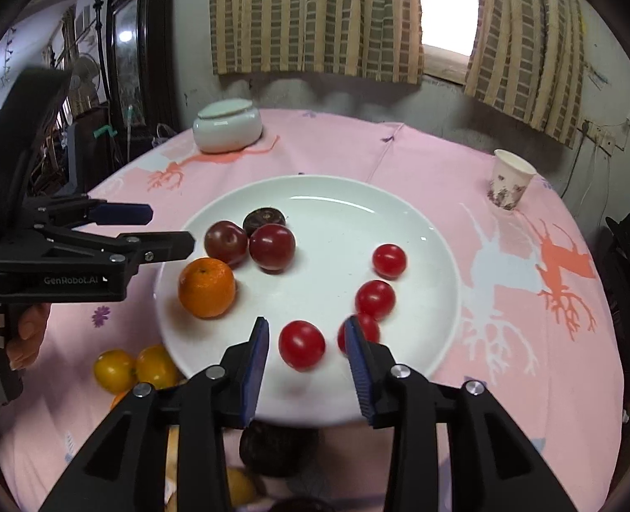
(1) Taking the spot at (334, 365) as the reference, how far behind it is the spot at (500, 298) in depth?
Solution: about 3.8 cm
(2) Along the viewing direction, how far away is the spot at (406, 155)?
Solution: about 39.9 cm
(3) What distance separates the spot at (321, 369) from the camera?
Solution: about 16.5 cm
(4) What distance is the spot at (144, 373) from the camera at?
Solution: about 13.1 cm
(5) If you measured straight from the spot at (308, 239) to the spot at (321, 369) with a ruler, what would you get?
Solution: about 13.2 cm
